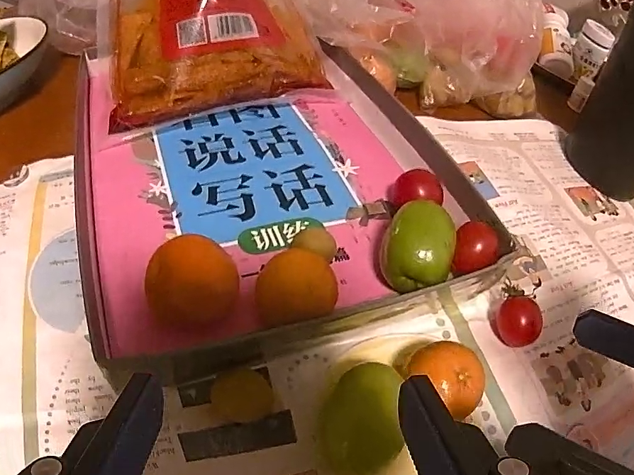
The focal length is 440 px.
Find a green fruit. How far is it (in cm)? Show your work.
Location: (418, 244)
Endpoints: (381, 239), (453, 254)
Span in pixels = √((453 − 381)² + (254 − 239)²) = 74 px
Real span ≈ 3.7 cm
Distance = focal length × real span ÷ span in pixels = 440 × 3.7 ÷ 74 = 22.0 cm
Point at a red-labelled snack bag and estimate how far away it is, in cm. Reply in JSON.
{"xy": [208, 33], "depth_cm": 27.8}
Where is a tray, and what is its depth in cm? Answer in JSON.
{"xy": [106, 238], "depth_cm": 23.4}
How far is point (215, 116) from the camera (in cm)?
32.1
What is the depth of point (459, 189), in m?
0.264
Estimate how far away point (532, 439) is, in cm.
11.7
